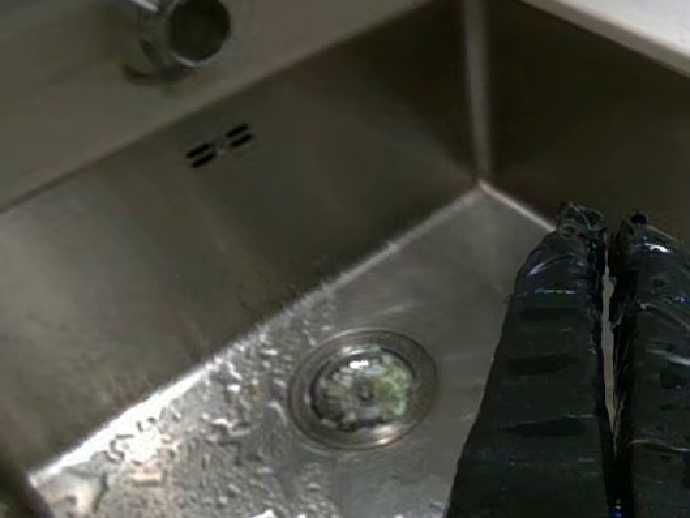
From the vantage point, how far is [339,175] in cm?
72.5

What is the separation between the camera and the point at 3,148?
0.609 meters

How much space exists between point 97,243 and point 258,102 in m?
0.150

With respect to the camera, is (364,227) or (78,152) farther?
(364,227)

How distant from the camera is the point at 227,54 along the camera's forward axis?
661 mm

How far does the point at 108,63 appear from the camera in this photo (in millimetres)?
661

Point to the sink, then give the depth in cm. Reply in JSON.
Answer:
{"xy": [228, 227], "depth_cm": 68.2}

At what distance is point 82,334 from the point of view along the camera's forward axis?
0.652 metres

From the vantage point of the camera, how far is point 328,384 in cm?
69.5

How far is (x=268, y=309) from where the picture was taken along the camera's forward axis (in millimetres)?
743

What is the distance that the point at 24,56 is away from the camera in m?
0.637

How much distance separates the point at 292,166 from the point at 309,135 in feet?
0.091

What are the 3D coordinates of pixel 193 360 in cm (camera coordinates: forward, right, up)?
(71.7, -11.7, -8.3)

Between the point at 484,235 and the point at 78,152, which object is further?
the point at 484,235

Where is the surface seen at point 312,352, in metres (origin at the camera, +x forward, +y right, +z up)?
(0.718, -0.023, -0.078)

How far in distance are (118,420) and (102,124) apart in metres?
0.230

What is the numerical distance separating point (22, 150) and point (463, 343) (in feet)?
1.133
